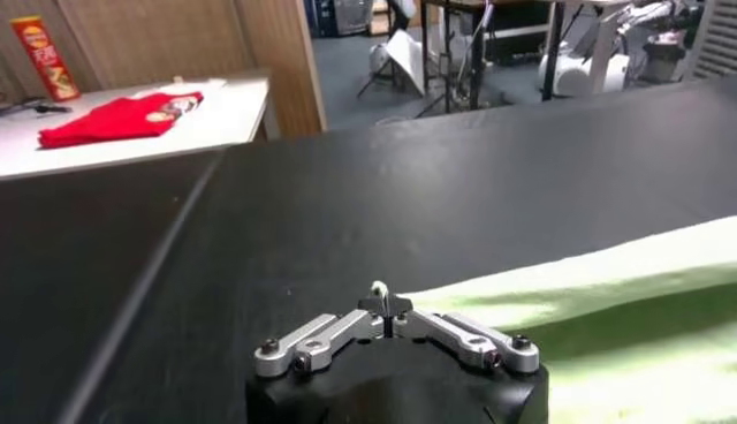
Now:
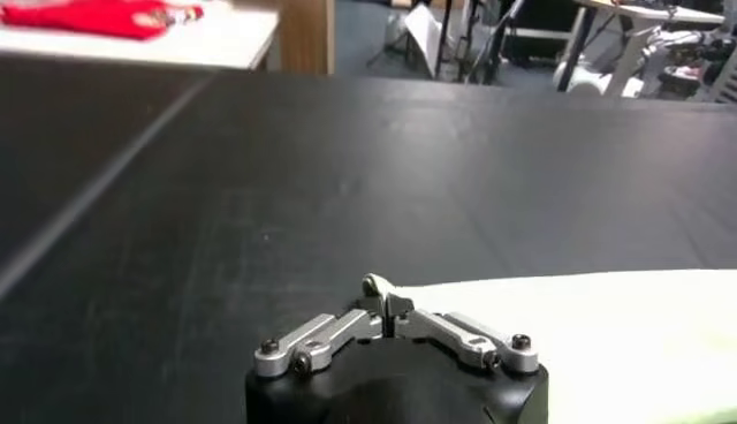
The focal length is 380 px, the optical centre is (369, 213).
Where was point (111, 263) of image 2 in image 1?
[173, 337]
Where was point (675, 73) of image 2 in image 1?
[658, 40]
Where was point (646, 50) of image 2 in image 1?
[621, 29]
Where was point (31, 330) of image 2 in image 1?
[127, 399]
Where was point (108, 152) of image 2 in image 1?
[151, 244]
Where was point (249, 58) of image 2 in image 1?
[249, 128]
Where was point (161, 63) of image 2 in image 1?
[176, 153]
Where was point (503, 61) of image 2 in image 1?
[488, 65]
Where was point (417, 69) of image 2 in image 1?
[406, 90]
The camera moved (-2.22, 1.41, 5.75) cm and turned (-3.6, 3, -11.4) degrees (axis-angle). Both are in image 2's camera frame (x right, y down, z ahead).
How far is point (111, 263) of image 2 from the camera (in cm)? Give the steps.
In image 1: (173, 337)
Lens distortion: small
Without the rotation = (173, 337) rotated by (3.6, -3, 11.4) degrees = (132, 271)
Parallax in x = 132 - 111 = 21 px
Pixels from centre = 132 - 369 = -237 px
Depth = (focal length · move right - pixels from centre · move ahead) / parallax = (380 · (-2.22) - (-237) · 5.75) / 21 = (-843.6 - (-1362.75)) / 21 = 519.15 / 21 = 24.7 cm
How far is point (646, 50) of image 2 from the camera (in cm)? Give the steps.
In image 1: (621, 29)
Lens distortion: small
Without the rotation = (621, 29) rotated by (3.6, -3, 11.4) degrees = (633, 58)
Parallax in x = 633 - 646 = -13 px
Pixels from centre = 633 - 369 = 264 px
Depth = (focal length · move right - pixels from centre · move ahead) / parallax = (380 · (-2.22) - 264 · 5.75) / (-13) = (-843.6 - 1518) / (-13) = -2361.6 / (-13) = 181.7 cm
